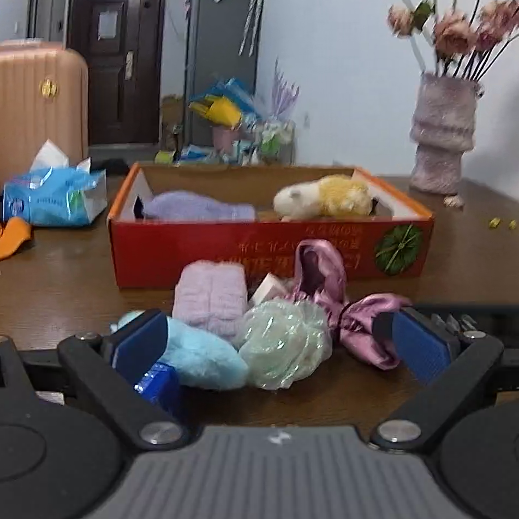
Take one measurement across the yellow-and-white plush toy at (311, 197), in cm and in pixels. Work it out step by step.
Actual size ≈ 13.4 cm
Opposite edges: (272, 199), (372, 195)
Size in pixels = √((372 − 272)² + (199 − 195)²) = 100 px
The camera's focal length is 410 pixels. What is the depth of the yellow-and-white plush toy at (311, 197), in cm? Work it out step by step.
Depth = focal length × actual size ÷ size in pixels = 410 × 13.4 ÷ 100 = 54.9 cm
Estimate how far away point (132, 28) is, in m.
4.134
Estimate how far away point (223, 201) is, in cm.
57.8
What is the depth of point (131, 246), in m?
0.346
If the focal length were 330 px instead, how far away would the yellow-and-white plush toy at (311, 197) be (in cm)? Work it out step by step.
Depth = focal length × actual size ÷ size in pixels = 330 × 13.4 ÷ 100 = 44.2 cm
